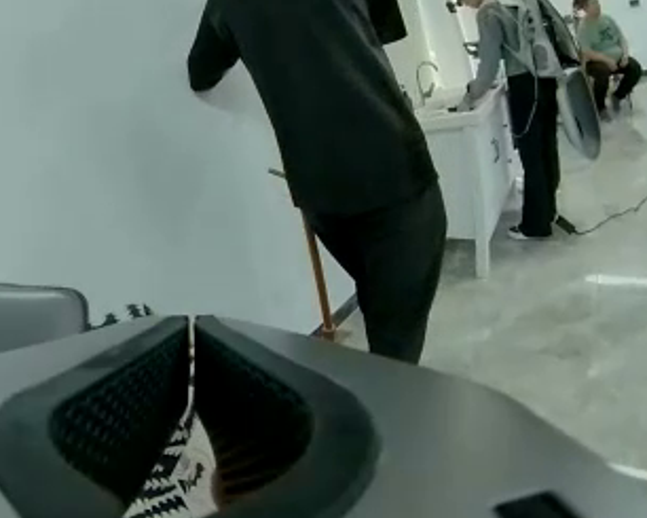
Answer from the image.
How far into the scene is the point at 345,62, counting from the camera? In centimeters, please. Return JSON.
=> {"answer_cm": 55.0}
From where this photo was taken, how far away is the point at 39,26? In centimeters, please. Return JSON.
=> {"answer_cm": 45.4}
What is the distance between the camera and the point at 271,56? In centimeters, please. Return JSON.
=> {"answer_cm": 55.7}
